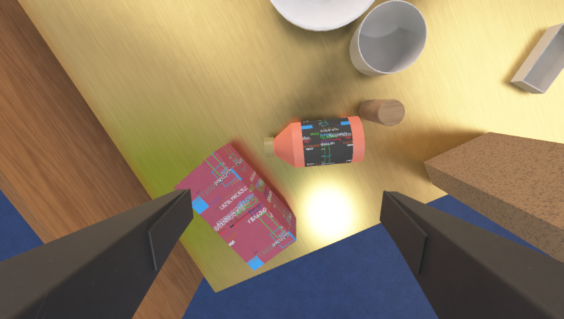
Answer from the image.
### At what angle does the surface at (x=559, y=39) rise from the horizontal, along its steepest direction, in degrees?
0

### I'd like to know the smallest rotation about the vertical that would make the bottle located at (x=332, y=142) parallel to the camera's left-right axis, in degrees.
6

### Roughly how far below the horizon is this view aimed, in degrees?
76

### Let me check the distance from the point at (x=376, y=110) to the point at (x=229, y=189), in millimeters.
215

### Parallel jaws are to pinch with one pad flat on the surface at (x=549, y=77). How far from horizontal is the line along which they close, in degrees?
2

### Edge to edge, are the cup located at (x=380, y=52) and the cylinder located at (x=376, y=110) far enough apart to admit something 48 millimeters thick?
no

